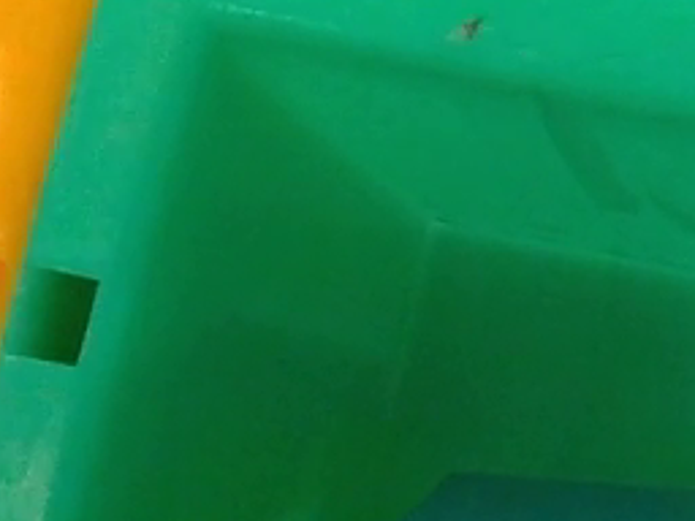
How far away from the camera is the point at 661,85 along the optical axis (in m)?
0.07

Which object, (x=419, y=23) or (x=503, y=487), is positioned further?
(x=503, y=487)

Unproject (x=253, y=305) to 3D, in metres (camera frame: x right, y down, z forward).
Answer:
(-0.009, 0.004, 0.107)

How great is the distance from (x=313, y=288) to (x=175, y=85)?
0.04 metres

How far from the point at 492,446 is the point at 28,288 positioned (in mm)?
81

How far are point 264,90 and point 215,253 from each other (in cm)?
1.5

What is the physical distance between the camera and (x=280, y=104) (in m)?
0.10

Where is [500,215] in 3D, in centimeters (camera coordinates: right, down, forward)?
(2.0, -0.6, 13.8)

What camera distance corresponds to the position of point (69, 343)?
8.6 centimetres

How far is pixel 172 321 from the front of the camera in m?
0.09

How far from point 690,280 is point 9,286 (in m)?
0.09

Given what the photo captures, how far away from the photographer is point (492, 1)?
7.9 cm

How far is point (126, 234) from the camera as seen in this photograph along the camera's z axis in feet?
0.28

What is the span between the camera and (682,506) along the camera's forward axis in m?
0.11

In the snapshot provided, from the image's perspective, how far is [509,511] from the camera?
0.345ft

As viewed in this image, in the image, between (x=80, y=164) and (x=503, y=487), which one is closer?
(x=80, y=164)

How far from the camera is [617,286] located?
0.15m

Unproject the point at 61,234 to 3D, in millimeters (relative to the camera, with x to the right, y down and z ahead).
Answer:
(-22, -2, 86)
